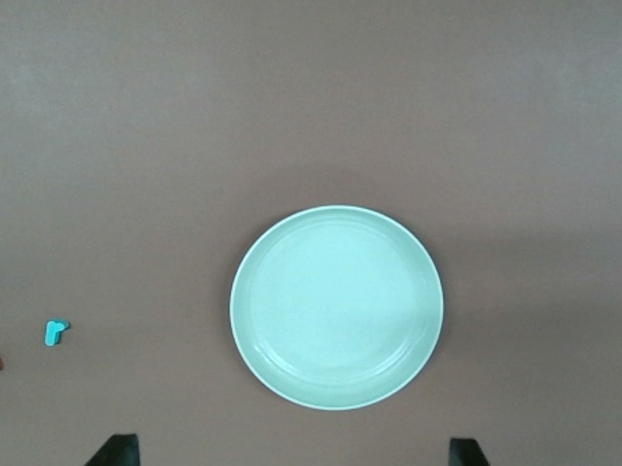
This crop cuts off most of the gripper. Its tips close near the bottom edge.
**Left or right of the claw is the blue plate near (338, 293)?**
Easy: right.

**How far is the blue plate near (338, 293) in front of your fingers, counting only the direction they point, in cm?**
That'd be 34.3 cm.

